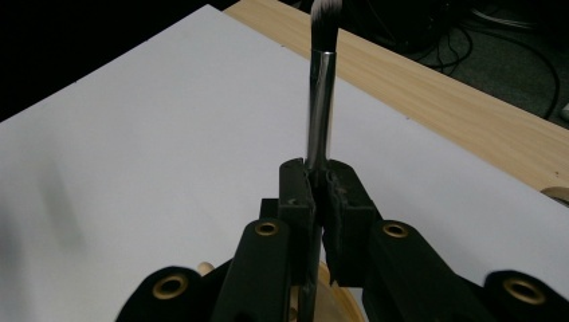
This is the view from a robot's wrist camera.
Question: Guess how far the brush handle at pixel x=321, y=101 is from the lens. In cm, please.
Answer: 9 cm

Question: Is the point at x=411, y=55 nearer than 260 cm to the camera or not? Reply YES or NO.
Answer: YES

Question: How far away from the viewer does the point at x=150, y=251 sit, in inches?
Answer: 10 in

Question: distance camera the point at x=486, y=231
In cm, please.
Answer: 23 cm

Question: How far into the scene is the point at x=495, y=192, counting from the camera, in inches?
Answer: 9 in

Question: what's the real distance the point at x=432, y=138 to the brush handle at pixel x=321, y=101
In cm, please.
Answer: 24 cm

